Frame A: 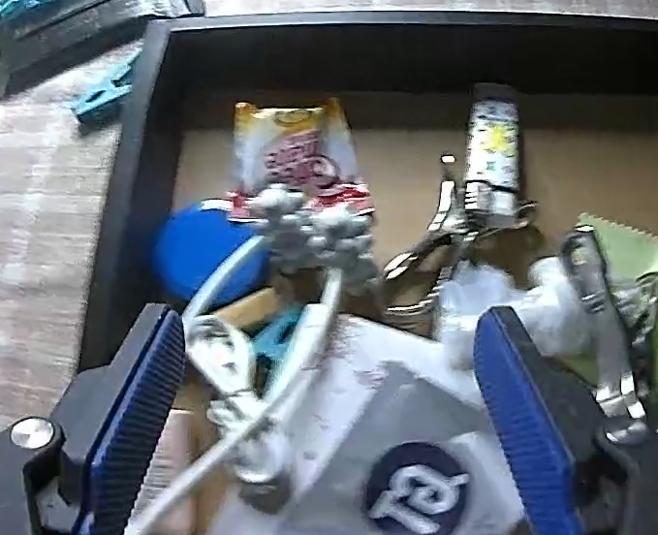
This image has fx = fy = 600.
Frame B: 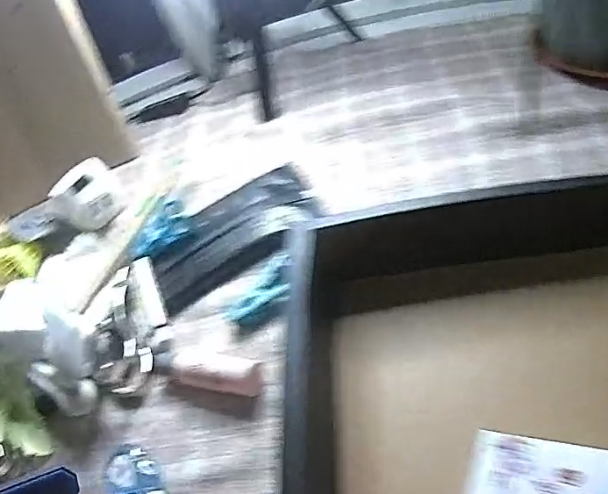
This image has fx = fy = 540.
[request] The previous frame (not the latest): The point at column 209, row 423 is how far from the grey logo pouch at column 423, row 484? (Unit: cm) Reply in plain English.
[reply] I'd say 9.5 cm.
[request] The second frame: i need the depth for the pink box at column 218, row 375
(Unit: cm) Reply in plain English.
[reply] Roughly 29.6 cm from the viewpoint.
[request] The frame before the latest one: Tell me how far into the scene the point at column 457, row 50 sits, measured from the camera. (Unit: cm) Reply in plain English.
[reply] 26.3 cm from the camera.
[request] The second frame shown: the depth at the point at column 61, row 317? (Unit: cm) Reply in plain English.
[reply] About 29.9 cm from the camera.
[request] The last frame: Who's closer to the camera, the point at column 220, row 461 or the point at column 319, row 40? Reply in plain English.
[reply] That would be the point at column 220, row 461.
